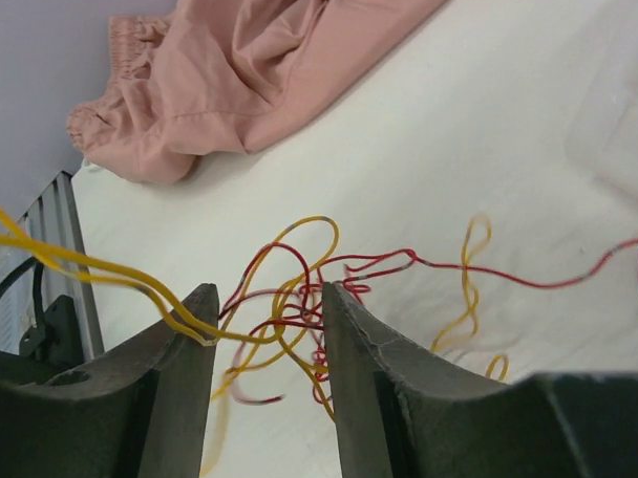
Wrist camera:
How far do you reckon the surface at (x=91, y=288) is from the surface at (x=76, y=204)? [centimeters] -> Around 13.4 cm, point to point.
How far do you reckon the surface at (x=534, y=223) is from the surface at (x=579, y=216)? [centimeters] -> Around 1.7 cm, point to point.
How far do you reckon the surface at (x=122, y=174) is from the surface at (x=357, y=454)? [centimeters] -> Around 34.3 cm, point to point.
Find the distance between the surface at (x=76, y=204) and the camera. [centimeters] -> 46.9 cm or so.
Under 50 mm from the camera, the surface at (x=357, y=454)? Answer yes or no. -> no
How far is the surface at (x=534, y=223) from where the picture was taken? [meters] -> The surface at (x=534, y=223) sits about 0.211 m away.
